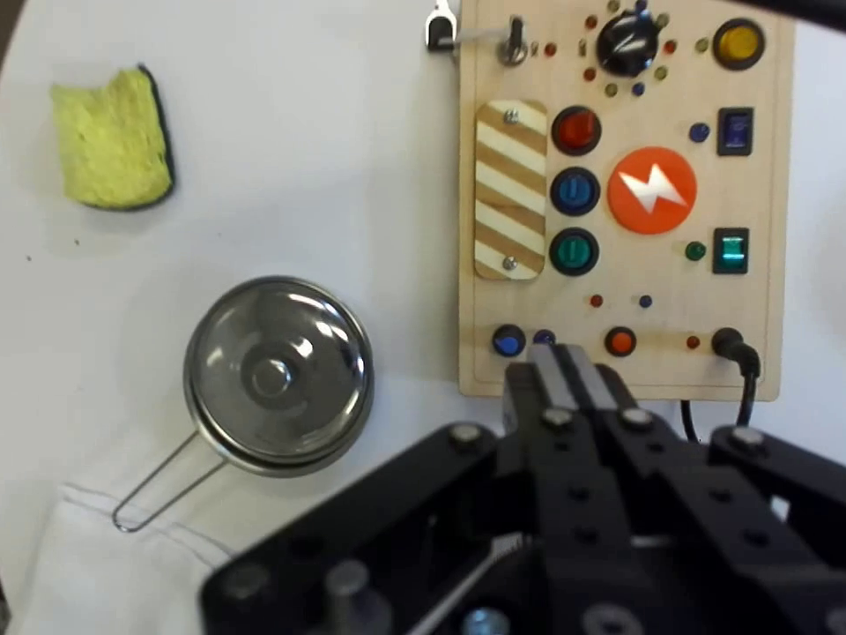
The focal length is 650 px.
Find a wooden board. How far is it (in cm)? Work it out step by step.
Position in the image: (614, 251)
Opposite edges: (458, 196), (786, 201)
Size in pixels = √((786 − 458)² + (201 − 196)²) = 328 px
Actual size ≈ 14.9 cm
Distance from the camera = focal length × actual size / size in pixels = 650 × 14.9 / 328 = 29.5 cm
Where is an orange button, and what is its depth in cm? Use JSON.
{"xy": [620, 341], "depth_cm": 30.5}
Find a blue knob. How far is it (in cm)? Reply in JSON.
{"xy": [509, 341], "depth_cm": 29.6}
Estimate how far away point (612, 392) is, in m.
0.143
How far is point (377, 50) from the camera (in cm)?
33.9
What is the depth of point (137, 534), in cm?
36.5
